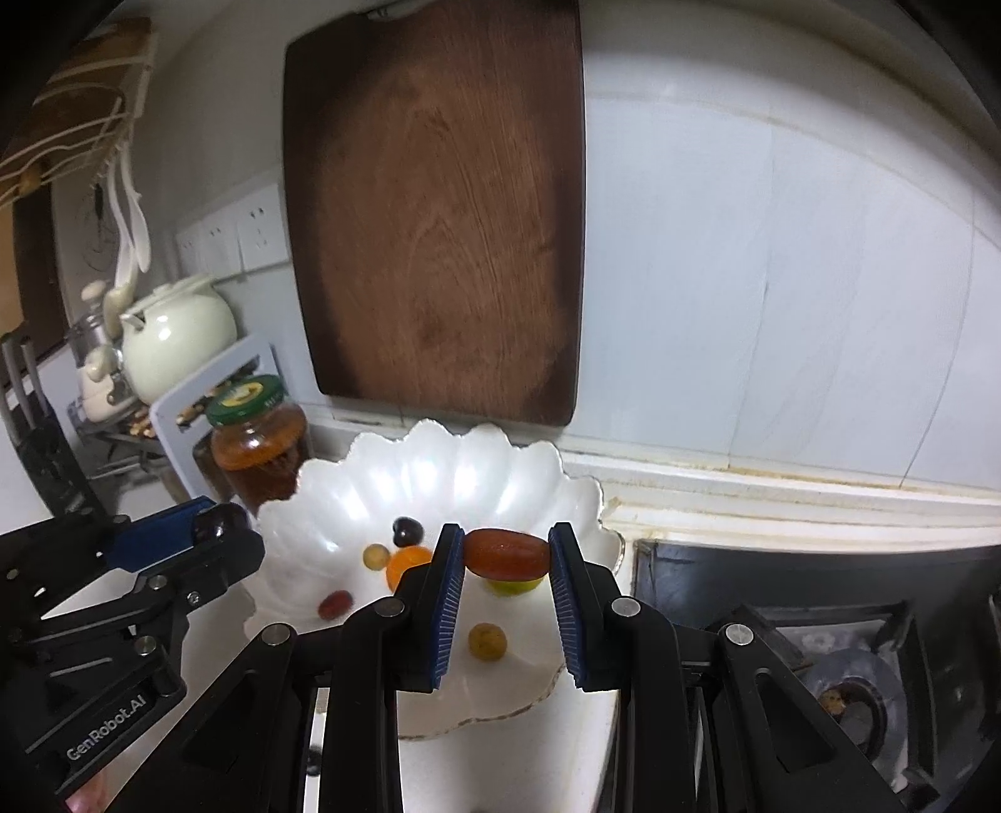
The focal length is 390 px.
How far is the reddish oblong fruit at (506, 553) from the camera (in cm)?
12.2
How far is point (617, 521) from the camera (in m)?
0.345
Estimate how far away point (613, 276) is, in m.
0.269
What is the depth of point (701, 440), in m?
0.323
